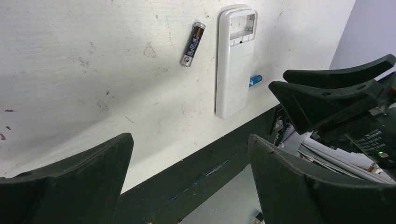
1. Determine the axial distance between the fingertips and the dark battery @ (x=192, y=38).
About 0.095 m.
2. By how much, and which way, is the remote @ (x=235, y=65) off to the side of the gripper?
0.048 m to the right.
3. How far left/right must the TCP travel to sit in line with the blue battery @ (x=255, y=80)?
0.093 m to the right.
